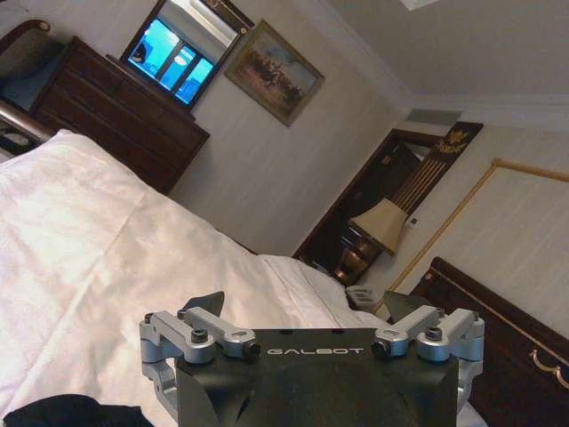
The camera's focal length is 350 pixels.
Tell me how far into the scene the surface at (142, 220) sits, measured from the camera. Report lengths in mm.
1113 mm.

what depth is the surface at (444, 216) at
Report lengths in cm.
255.6 cm.

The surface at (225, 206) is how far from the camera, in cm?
366.6 cm.

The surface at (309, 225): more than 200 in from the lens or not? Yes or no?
No.

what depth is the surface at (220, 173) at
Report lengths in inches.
139.4 in.

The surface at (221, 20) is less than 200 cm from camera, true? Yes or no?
No.

